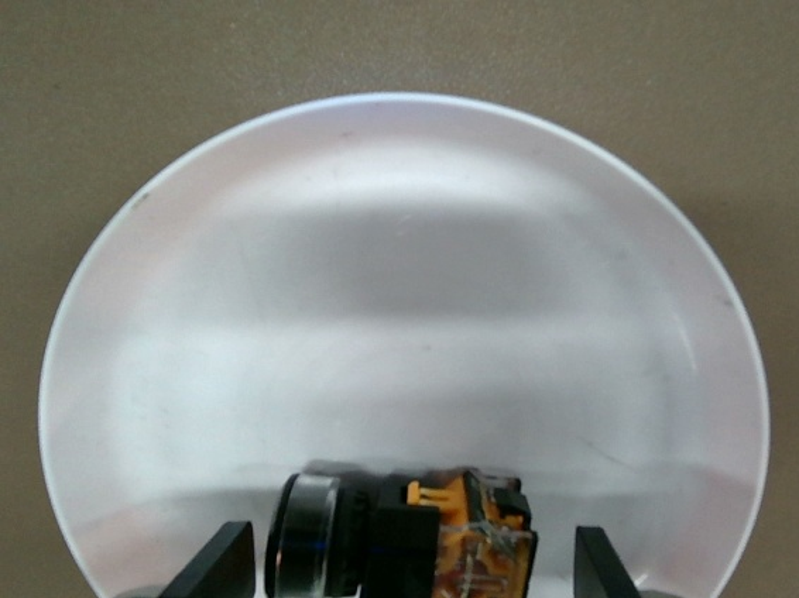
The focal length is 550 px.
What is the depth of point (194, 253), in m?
0.138
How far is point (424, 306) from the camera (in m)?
0.146
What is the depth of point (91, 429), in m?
0.143
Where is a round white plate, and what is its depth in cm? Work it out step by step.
Pixel: (377, 281)
Opposite edges: (41, 385), (764, 385)
Span in the image = 764 - 41 = 723 px
True span ≈ 17.5 cm
Depth = focal length · true span / span in the image = 550 · 17.5 / 723 = 13.3 cm
